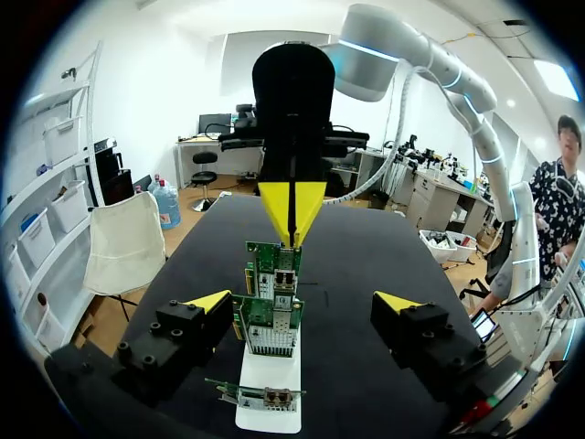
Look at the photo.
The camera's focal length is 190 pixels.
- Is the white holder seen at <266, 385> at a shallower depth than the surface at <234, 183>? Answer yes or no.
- Yes.
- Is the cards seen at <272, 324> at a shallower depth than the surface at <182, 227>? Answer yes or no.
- Yes.
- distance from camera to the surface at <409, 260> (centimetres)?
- Around 44.8 centimetres.
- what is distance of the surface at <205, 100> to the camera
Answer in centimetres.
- Around 241.1 centimetres.
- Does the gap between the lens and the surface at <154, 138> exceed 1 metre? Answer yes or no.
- Yes.
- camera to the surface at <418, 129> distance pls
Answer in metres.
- Around 2.366 metres.
